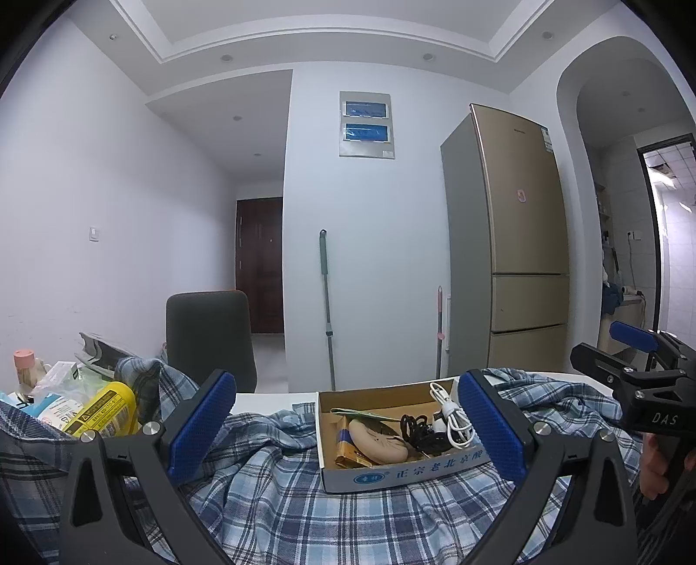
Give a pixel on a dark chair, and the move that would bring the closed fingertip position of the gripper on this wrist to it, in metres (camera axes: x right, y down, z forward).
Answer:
(209, 334), offset (-0.537, 0.127, 0.806)

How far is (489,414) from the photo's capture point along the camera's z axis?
0.084 metres

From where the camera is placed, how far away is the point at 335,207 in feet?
4.677

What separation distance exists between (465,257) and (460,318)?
1.097 ft

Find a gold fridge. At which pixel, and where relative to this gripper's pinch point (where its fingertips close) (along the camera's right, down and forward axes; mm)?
(517, 243), offset (737, -250, 846)

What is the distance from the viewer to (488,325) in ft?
3.456

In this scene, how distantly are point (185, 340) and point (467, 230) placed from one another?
1364mm

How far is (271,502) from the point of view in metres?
0.191

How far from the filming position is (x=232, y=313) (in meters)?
0.984

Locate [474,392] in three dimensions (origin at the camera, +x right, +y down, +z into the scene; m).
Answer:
(0.054, 0.042, 0.099)

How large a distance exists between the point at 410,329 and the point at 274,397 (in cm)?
113.9

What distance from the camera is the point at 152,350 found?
1787mm

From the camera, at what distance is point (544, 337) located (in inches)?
40.04

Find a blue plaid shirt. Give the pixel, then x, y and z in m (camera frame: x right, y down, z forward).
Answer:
[303, 499], at (-0.045, 0.212, 0.211)

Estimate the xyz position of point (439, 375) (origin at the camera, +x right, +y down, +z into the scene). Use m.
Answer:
(0.438, 0.393, 1.189)

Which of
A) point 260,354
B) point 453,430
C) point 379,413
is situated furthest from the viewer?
point 260,354

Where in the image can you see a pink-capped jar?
[25,364]

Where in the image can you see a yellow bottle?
(102, 410)

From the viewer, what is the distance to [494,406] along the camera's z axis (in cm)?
8.4

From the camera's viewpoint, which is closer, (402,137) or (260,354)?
(402,137)

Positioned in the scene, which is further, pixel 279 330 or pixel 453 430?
pixel 279 330

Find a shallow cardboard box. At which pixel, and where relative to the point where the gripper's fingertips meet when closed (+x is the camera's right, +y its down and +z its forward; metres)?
(404,471), offset (0.059, 0.148, 0.095)

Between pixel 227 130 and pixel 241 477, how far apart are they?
9.530 ft
